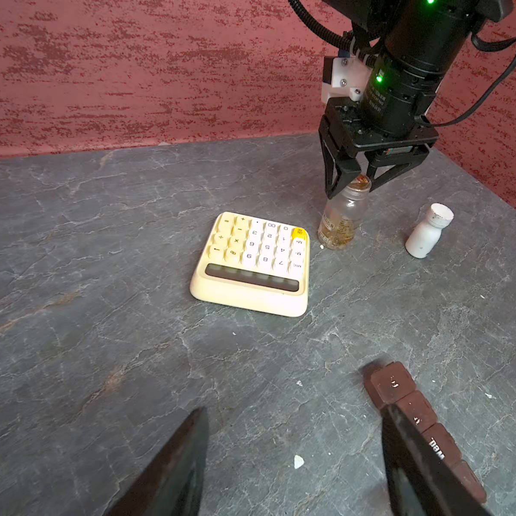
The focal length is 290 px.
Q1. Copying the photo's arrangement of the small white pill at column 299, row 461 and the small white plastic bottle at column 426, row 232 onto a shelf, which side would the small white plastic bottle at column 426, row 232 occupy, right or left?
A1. right

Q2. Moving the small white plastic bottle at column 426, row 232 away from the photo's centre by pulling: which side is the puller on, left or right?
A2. right

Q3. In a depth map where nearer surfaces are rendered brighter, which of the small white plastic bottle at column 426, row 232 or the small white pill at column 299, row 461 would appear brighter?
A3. the small white pill

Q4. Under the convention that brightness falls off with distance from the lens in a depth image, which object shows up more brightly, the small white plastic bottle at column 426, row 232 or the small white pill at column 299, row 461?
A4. the small white pill

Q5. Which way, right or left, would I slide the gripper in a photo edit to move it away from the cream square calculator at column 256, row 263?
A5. right

